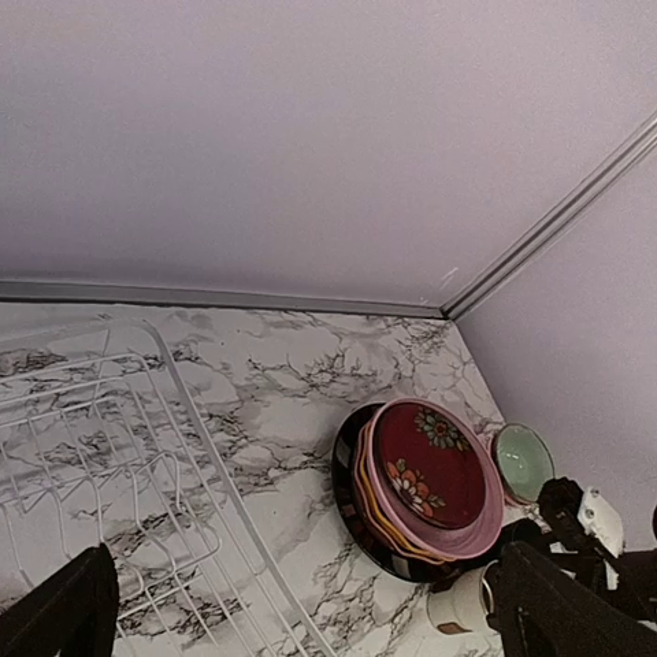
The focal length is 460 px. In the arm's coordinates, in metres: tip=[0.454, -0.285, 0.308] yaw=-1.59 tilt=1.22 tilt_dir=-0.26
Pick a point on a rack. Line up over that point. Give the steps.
Rack: at (11, 455)
Where the gripper would land: (100, 629)
Error right in the image ≈ -0.100 m
Error up in the image ≈ 0.121 m
Image right, in the arm's axes = (cos(yaw), sin(yaw)) = (cos(-1.59), sin(-1.59)) = (-0.019, -1.000)
Image up, in the arm's axes = (-sin(yaw), cos(yaw)) = (1.000, -0.019)
Move = error right × image right + error up × image up = -0.100 × (-0.019, -1.000) + 0.121 × (1.000, -0.019) = (0.123, 0.098) m
Target = tip + move = (0.454, -0.285) + (0.123, 0.098) = (0.577, -0.187) m
Length of the move = √(0.123² + 0.098²) = 0.157 m
Lined up before moving (within 0.02 m)? 0.157 ≥ 0.02, so no
